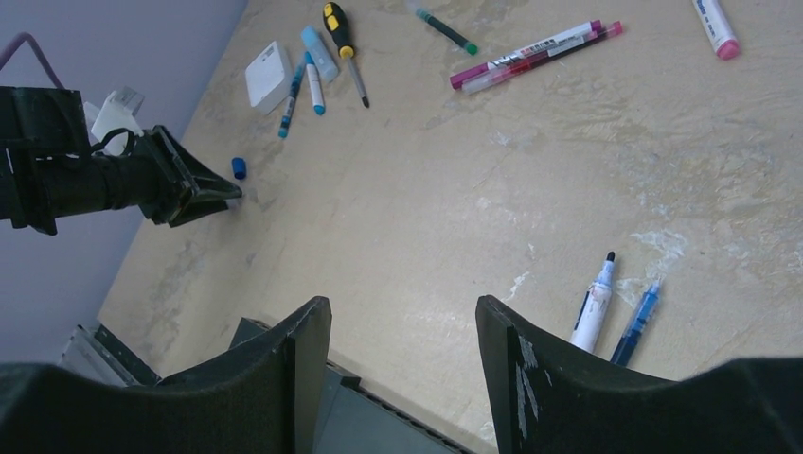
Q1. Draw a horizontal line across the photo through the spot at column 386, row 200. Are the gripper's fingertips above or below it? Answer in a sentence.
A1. The gripper's fingertips appear below the spot at column 386, row 200 in the photo.

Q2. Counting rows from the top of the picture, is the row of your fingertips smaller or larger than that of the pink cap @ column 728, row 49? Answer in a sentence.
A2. The row number is larger for the fingertips.

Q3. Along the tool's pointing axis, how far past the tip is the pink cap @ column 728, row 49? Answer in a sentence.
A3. Projected onto the approach axis, the distance from the fingertips to the pink cap @ column 728, row 49 comes to 0.200 meters.

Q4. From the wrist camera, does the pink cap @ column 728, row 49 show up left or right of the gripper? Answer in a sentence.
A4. To line up with the pink cap @ column 728, row 49, the gripper must shift right.

